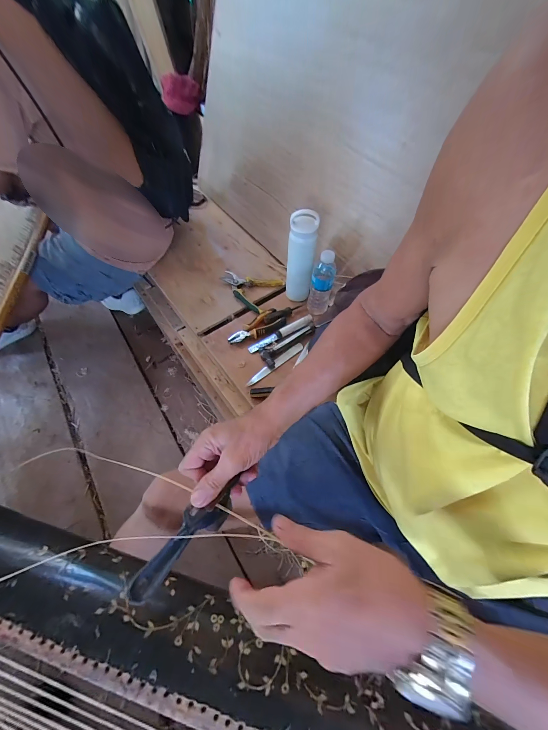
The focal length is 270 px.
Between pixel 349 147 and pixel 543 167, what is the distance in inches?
20.99

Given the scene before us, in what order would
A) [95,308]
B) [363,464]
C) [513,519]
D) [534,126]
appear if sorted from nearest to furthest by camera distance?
[534,126]
[513,519]
[363,464]
[95,308]

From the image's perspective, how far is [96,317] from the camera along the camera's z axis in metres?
1.115

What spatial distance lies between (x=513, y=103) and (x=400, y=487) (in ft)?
1.073

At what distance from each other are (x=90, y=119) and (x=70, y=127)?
0.054 meters

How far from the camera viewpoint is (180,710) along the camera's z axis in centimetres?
25.8

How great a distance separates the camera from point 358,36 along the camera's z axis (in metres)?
0.469

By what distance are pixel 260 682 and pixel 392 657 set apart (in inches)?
6.50

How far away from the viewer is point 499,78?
0.153m

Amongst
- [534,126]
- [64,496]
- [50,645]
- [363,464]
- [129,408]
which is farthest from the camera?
[129,408]

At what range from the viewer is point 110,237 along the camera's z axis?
2.182ft

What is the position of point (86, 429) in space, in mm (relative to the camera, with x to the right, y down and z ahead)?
(-605, 208, 884)

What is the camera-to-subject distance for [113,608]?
294mm

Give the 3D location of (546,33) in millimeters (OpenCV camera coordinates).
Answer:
(133, -163, 134)

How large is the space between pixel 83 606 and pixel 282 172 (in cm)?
90.5

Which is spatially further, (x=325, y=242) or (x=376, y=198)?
(x=325, y=242)

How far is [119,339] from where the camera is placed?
3.501ft

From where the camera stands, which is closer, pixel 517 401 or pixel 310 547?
pixel 517 401

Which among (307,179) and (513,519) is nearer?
(513,519)

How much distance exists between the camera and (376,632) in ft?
0.617

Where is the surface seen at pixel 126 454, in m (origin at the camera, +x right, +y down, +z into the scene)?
(-0.443, 0.270, 0.824)

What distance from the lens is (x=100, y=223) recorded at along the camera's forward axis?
63.6cm

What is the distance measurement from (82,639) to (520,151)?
1.741 ft
